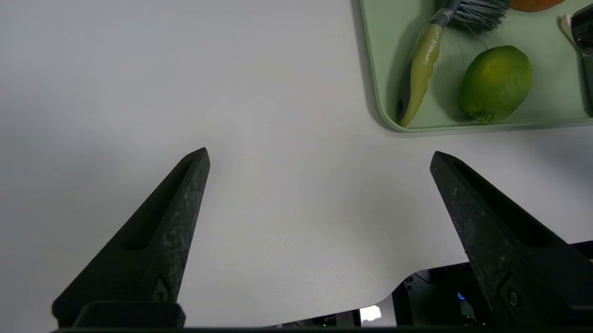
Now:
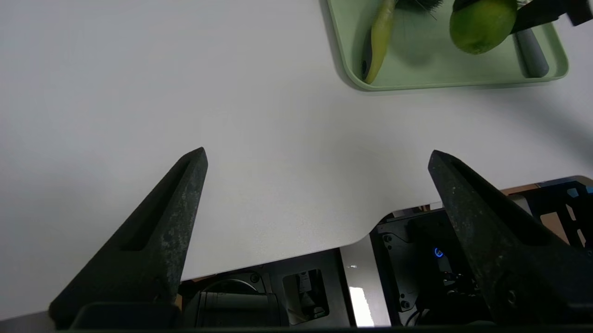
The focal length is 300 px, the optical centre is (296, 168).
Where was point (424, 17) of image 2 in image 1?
[472, 42]
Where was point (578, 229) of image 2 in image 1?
out of view
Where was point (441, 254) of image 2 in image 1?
[463, 298]
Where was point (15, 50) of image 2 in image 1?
[27, 85]
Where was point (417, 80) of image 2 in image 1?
[458, 119]
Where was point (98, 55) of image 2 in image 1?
[111, 90]
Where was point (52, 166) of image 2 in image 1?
[60, 214]
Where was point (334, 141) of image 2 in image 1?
[359, 191]
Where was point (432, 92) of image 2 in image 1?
[474, 133]
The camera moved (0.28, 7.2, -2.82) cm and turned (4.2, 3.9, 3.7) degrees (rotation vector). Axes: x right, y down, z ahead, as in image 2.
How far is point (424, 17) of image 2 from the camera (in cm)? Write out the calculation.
In image 1: (472, 42)
Lens distortion: small
Without the rotation = (472, 42) rotated by (-4.2, -3.9, -3.7) degrees = (434, 61)
Disparity in y = 61 − 17 = 44 px
Pixels from centre = 61 − 168 = -107 px
Depth = (focal length × move down − pixels from centre × move ahead) / disparity = (300 × 7.2 − (-107) × (-2.82)) / 44 = (2160 − 301.74) / 44 = 1858.26 / 44 = 42.2 cm
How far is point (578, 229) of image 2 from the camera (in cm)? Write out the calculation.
In image 1: out of view, so can't triangulate
Depth by eye ≈ 53.3 cm
